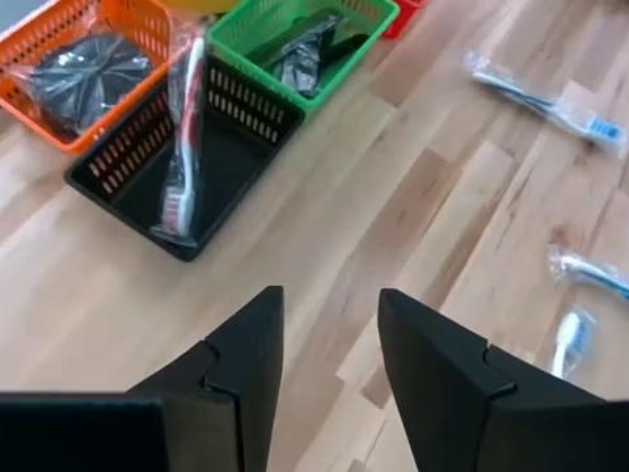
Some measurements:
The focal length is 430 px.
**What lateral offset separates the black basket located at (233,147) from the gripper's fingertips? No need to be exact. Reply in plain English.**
Best guess: 0.07 m left.

